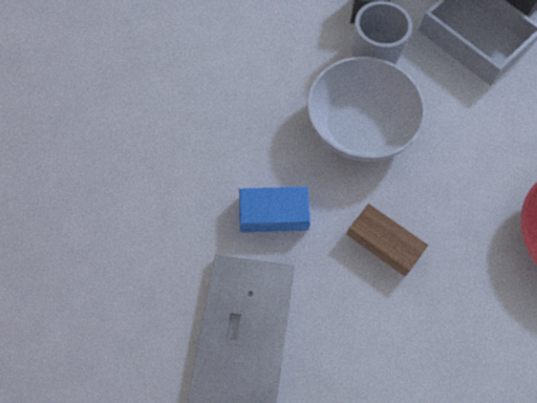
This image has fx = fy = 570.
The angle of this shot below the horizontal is 67°.
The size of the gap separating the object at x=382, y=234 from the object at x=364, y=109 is 3.4 cm.
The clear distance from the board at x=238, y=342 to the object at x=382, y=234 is 5.1 cm.
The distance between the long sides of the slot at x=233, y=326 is 0.8 cm.
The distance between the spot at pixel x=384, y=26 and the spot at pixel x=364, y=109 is 8.5 cm.
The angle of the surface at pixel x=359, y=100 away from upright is 90°.
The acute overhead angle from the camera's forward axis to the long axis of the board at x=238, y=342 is 6°.
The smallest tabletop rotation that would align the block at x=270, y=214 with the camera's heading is 86°.
